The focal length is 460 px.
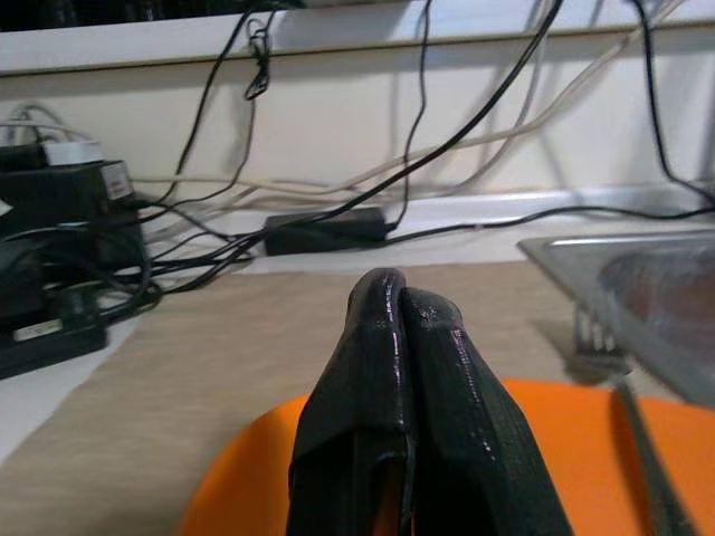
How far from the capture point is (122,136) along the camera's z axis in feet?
1.678

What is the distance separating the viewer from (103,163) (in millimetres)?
468

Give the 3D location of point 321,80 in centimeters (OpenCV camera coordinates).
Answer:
(-4.4, -20.6, 48.4)

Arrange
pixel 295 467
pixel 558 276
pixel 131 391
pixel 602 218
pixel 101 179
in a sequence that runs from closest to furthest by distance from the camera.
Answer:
pixel 295 467 < pixel 131 391 < pixel 558 276 < pixel 101 179 < pixel 602 218

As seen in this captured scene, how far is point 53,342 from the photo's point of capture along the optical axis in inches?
12.44

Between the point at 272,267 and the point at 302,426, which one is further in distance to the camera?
the point at 272,267

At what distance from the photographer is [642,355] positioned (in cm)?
28.0

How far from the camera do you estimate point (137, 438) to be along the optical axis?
23.8 cm

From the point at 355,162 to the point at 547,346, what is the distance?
1.025 ft

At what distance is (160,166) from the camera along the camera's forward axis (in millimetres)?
524

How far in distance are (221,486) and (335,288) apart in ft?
0.758

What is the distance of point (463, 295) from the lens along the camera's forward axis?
371mm

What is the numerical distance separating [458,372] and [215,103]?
502 mm

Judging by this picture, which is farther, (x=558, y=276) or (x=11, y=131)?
(x=11, y=131)

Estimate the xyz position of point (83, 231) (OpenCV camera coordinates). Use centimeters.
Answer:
(-26.1, -3.9, 42.3)

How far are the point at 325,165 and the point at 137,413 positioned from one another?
0.342 meters

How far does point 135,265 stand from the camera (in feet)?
1.455

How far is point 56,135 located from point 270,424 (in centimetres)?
47.1

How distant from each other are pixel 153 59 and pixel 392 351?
1.694 ft

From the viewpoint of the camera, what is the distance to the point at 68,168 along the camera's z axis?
43.9 centimetres

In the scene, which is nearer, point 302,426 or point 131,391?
point 302,426

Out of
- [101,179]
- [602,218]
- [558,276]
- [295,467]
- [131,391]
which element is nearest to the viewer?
[295,467]

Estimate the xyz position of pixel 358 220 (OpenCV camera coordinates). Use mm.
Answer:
(-4, -57, 493)
